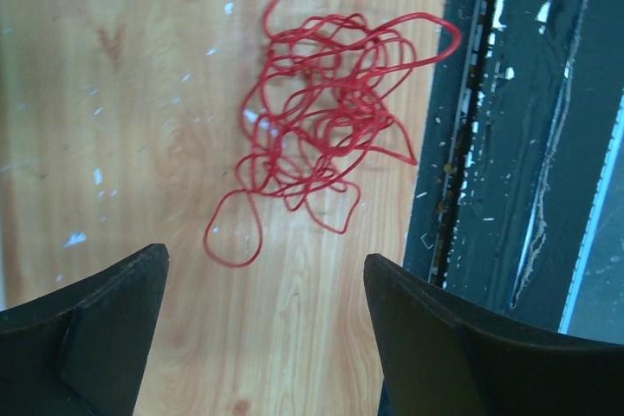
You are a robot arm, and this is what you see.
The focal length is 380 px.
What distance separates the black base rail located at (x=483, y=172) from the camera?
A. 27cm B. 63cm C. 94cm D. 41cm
A
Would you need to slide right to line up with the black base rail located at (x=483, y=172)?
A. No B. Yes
B
